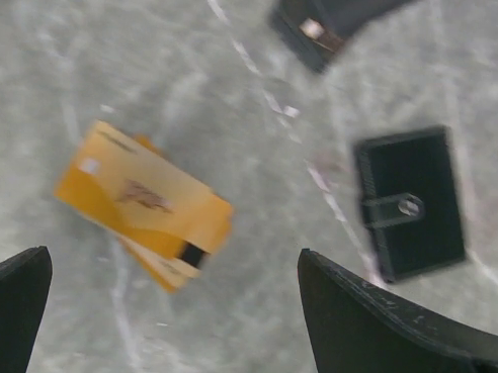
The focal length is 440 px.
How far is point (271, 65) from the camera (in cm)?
30.5
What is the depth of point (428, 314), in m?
0.091
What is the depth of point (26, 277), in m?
0.129
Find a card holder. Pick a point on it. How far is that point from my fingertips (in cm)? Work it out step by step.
Where the fingertips would meet: at (172, 258), depth ≈ 14.9 cm
Card holder: at (410, 208), depth ≈ 31.3 cm
Ahead = object depth − fingertip depth = 31.3 − 14.9 = 16.4 cm
Right of the fingertips ≈ 16.4 cm
Down from the fingertips ≈ -1.6 cm
Straight-line distance = √(ahead² + right² + down²) = √(16.4² + 16.4² + (-1.6)²) = 23.2 cm
